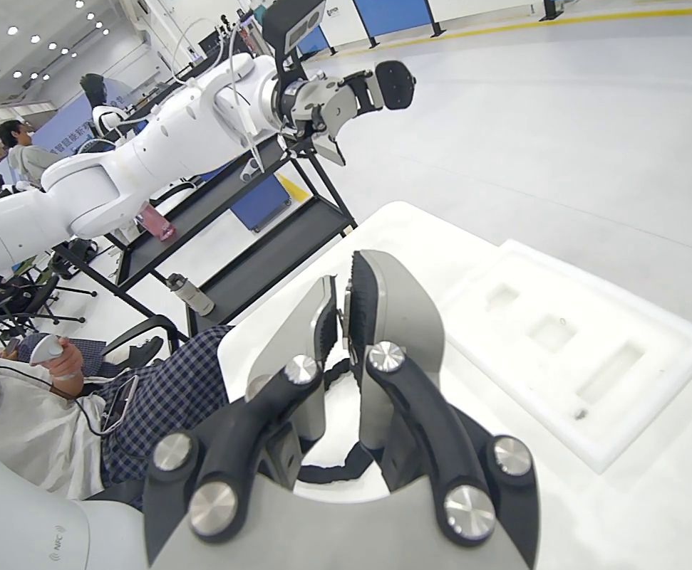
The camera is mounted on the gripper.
Operator: Is pixel (464, 423) nearer than 64 millimetres to the camera or not?
Robot: no
Operator: How distant is pixel (124, 386) from pixel (38, 314)?
Robot: about 3073 millimetres
Operator: nearer the camera? pixel (124, 386) or pixel (499, 360)
Robot: pixel (499, 360)
Operator: Give me the range from the camera to pixel (505, 183).
Robot: about 1607 millimetres
Operator: How much extra distance from the camera does pixel (471, 171) have compared with pixel (587, 244)?
Robot: about 610 millimetres
Operator: What is the depth value of pixel (38, 314)?
Robot: about 3042 millimetres
